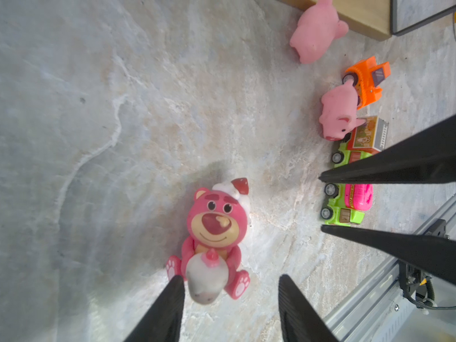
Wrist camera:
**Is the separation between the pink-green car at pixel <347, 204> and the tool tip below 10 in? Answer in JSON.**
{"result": true}

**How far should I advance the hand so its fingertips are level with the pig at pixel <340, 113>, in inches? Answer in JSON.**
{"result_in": 5}

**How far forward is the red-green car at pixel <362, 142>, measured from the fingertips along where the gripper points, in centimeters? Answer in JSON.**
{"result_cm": 11}

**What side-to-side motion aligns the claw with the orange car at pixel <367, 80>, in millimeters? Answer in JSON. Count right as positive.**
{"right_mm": 140}

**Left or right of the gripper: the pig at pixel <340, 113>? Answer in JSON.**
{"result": "right"}

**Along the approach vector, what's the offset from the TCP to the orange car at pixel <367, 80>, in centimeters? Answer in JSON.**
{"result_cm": 15}

